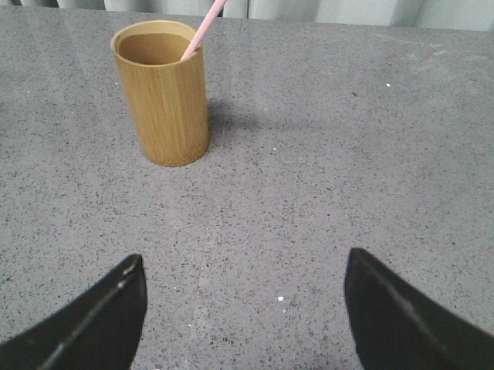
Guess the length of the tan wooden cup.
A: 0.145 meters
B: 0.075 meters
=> A
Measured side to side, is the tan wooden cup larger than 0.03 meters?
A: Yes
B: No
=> A
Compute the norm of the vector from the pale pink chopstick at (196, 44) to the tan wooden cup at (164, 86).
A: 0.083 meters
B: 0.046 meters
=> B
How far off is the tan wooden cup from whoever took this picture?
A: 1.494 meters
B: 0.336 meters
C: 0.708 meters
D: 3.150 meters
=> B
